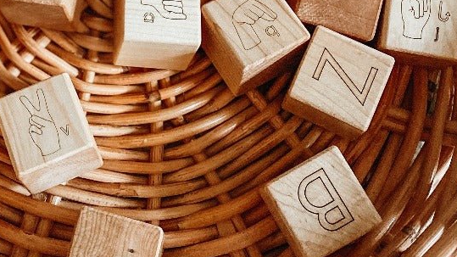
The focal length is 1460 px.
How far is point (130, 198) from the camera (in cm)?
74.5
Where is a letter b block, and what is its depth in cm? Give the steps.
Position in the image: (320, 206)
Edge pixels: (277, 177), (364, 235)
Span in pixels = √((364 - 277)² + (235 - 177)²) = 105 px
Real span ≈ 5.0 cm
Depth = focal length × real span / span in pixels = 1460 × 5.0 / 105 = 69.5 cm
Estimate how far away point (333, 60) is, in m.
0.73
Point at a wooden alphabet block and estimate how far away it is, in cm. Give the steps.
Position in the image: (47, 133)
Edge pixels: (30, 85), (64, 184)
Span in pixels = √((64 - 30)² + (184 - 85)²) = 105 px
Real span ≈ 5.1 cm
Depth = focal length × real span / span in pixels = 1460 × 5.1 / 105 = 70.9 cm
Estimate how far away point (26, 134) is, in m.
0.71
